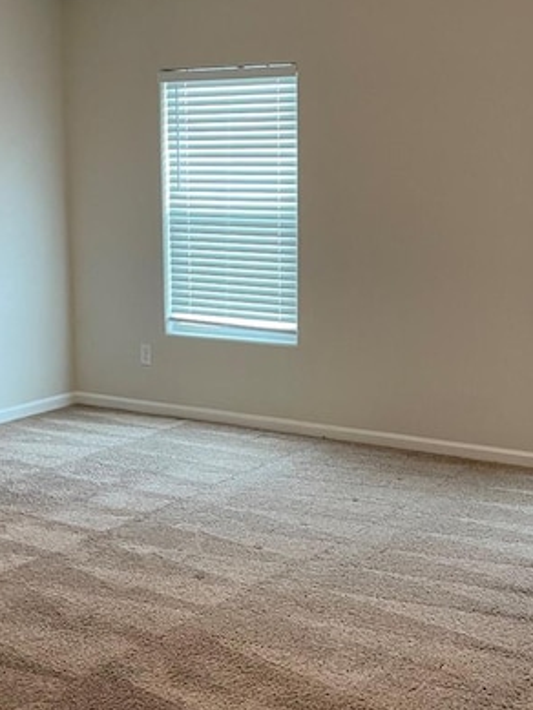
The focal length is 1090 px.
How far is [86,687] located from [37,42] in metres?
4.46

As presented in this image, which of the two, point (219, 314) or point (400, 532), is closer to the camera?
point (400, 532)

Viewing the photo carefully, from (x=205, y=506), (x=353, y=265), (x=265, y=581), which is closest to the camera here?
(x=265, y=581)

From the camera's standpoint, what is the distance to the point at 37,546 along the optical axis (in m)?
4.34

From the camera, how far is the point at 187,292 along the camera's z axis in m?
6.56

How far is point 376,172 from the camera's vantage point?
18.7ft

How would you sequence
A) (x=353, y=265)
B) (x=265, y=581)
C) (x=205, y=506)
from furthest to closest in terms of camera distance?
(x=353, y=265), (x=205, y=506), (x=265, y=581)

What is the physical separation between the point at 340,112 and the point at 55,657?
3.42 m

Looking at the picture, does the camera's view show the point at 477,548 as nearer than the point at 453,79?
Yes

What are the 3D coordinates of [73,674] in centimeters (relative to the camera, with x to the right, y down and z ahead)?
(-58, 96, 325)

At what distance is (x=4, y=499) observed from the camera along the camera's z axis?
16.3 ft

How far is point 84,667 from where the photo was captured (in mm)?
3295

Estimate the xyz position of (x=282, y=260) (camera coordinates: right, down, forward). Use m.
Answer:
(0.09, -0.54, 6.16)

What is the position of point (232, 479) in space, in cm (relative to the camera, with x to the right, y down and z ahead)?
(-17, 60, 529)

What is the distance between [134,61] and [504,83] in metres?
2.30

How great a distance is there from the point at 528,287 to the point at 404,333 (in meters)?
0.72

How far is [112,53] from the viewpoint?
651cm

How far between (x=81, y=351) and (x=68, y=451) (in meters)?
1.31

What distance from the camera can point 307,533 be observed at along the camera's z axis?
4507mm

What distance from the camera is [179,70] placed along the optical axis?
6291 mm

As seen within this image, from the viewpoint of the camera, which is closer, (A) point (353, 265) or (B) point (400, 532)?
(B) point (400, 532)

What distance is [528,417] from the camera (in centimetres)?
546

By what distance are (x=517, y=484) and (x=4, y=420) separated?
10.1 ft
